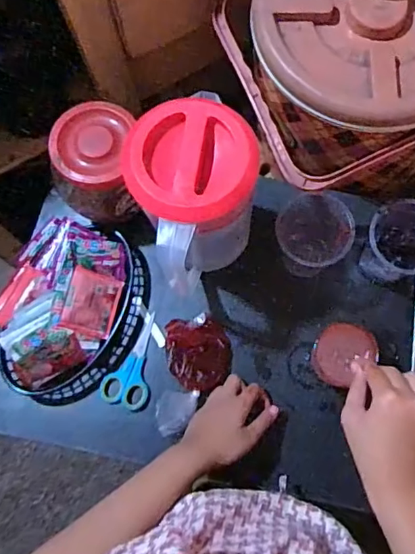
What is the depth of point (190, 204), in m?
0.538
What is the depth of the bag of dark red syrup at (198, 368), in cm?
63.9
